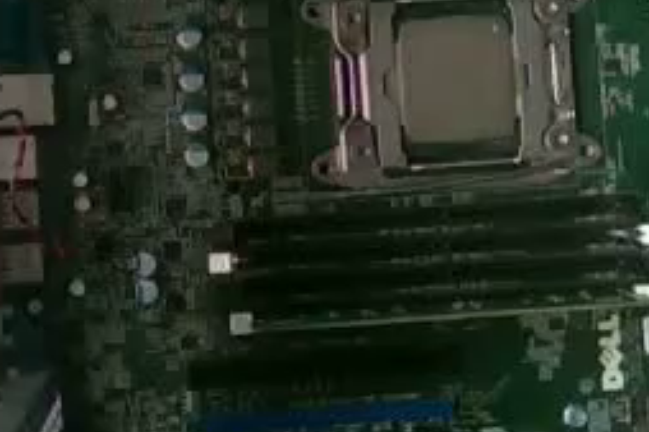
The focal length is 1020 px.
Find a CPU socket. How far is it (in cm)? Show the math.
Pixel: (453, 85)
Edges: (333, 87), (570, 71)
Size in the image = √((570 - 333)² + (87 - 71)²) = 238 px
True size ≈ 8.4 cm
Distance = focal length × true size / size in the image = 1020 × 8.4 / 238 = 36.0 cm
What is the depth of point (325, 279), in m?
0.351
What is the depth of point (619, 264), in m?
0.353
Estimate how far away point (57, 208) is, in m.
0.349
